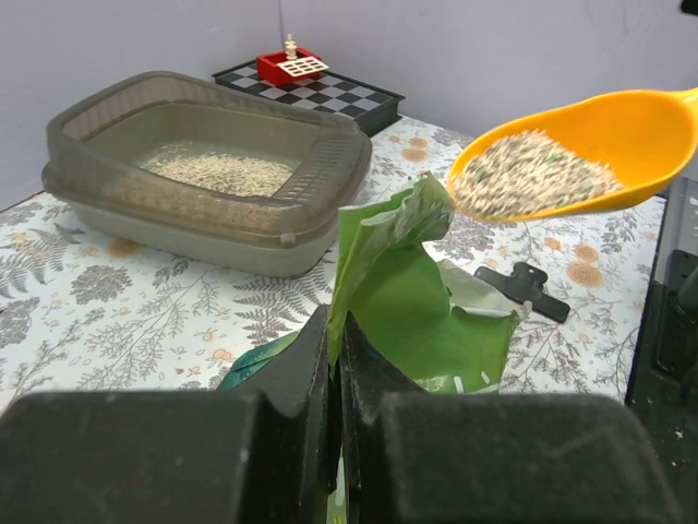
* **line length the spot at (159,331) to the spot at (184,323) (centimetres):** 2.4
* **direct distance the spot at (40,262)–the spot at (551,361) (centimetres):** 54.9
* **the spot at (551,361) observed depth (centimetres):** 40.1
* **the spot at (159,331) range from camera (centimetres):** 41.3
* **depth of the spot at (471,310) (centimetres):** 20.7
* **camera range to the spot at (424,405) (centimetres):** 3.3
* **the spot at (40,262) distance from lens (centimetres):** 47.5
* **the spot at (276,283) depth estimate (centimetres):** 46.2
